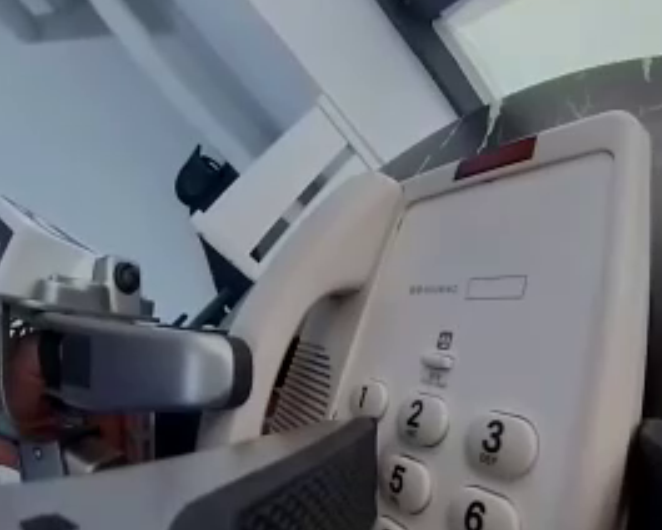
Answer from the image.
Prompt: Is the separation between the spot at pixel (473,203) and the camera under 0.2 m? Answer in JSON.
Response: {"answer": true}

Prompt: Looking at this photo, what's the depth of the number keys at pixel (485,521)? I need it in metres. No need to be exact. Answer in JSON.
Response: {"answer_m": 0.07}

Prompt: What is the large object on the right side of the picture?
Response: It is a corded-style desk telephone with a handset and a keypad.

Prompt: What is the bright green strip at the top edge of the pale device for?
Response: The strip at the top edge is dark red, not bright green, and the photo doesn't show for certain what it is for.

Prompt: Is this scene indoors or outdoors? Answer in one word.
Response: Indoors

